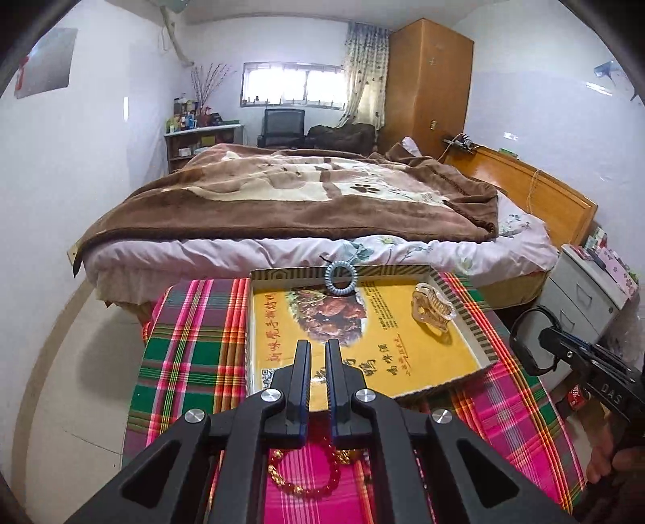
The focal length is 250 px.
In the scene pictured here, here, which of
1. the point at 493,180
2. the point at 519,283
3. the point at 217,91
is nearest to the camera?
the point at 519,283

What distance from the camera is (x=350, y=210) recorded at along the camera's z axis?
0.83 m

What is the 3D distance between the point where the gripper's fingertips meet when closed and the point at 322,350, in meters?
0.18

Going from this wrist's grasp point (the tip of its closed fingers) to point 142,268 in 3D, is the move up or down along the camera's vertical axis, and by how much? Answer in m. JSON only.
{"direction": "up", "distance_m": 0.069}

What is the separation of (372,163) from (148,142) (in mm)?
1871

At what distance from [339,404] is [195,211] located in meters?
0.75

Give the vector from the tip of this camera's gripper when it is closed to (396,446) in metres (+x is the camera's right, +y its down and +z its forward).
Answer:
(0.020, 0.008, -0.079)

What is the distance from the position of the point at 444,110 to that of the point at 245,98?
1.98 m

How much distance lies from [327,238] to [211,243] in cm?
30.4

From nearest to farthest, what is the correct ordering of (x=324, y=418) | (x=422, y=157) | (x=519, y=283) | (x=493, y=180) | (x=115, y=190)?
(x=324, y=418) < (x=519, y=283) < (x=115, y=190) < (x=493, y=180) < (x=422, y=157)

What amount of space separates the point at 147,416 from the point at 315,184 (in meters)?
1.00

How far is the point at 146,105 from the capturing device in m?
1.24

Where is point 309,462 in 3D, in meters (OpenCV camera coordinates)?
(-0.010, 0.176, 0.195)

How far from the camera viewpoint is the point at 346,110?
217.5 centimetres

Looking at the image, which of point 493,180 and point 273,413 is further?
point 493,180

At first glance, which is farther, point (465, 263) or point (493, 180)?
point (493, 180)

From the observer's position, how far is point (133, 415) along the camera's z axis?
193 millimetres

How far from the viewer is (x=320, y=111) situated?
2.21 metres

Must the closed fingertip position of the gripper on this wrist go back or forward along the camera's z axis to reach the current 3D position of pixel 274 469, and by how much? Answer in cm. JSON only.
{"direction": "forward", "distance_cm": 5.4}

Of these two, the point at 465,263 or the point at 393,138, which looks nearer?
the point at 465,263

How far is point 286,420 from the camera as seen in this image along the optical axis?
69 millimetres

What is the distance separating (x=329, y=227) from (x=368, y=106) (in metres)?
2.32

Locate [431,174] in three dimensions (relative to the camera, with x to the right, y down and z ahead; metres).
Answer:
(0.747, -0.723, 1.431)

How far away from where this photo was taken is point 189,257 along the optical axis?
1.756 feet

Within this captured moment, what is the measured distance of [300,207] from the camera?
31.07 inches

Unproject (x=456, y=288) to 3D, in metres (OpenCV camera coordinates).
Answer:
(0.276, 0.012, 0.444)

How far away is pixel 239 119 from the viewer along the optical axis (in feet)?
6.93
